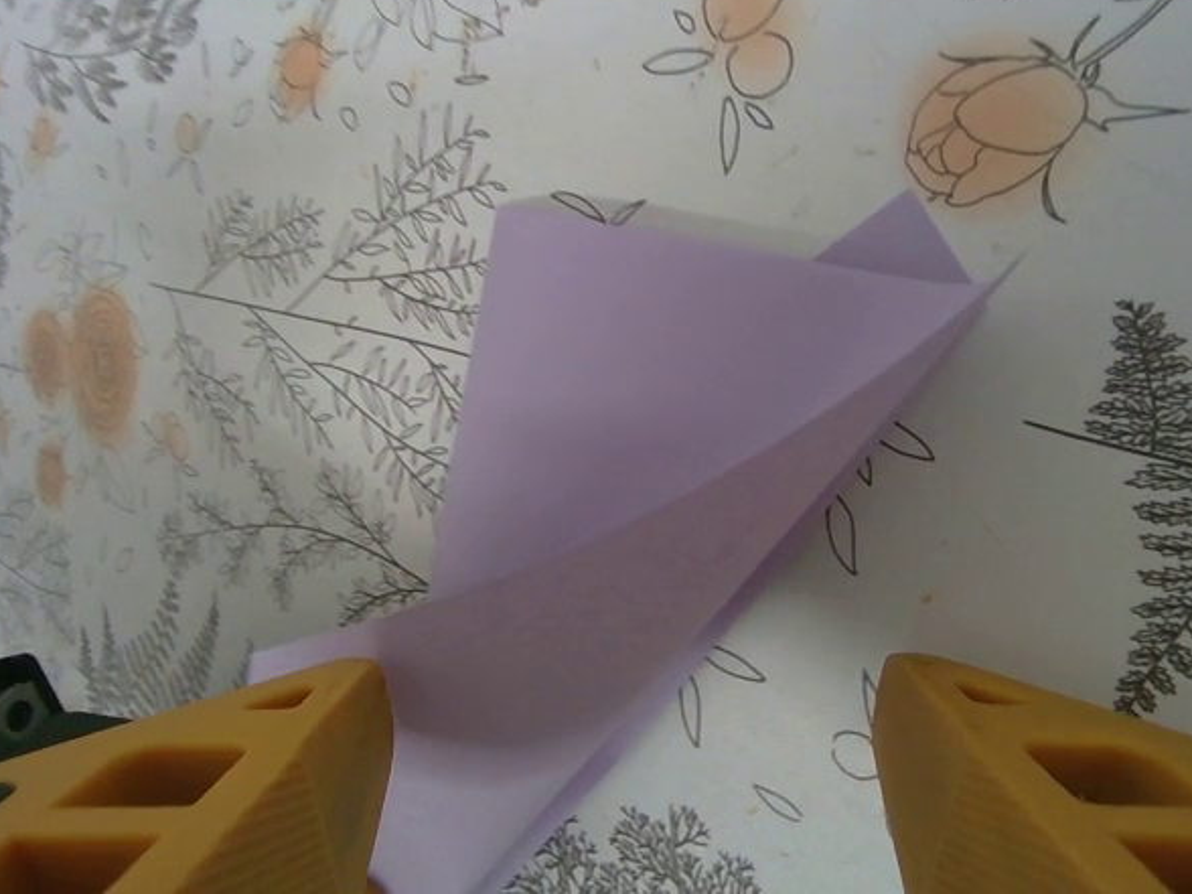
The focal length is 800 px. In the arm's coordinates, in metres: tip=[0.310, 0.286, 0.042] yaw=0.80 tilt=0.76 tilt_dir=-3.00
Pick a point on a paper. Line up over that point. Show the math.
Paper: at (674, 398)
Where the gripper would land: (738, 641)
Offset right in the image: about -0.009 m
Offset up in the image: about 0.035 m
Image right, in the arm's axes = (cos(yaw), sin(yaw)) = (cos(0.80), sin(0.80)) = (0.697, 0.717)
Image up, in the arm's axes = (-sin(yaw), cos(yaw)) = (-0.717, 0.697)
Move = offset right * image right + offset up * image up = -0.009 * (0.697, 0.717) + 0.035 * (-0.717, 0.697) = (-0.031, 0.018) m
Goal = tip + move = (0.310, 0.286) + (-0.031, 0.018) = (0.279, 0.304) m
Distance to move = sqrt((-0.031)^2 + 0.018^2) = 0.036 m
Lined up already (within 0.02 m)? 0.036 >= 0.02, so no
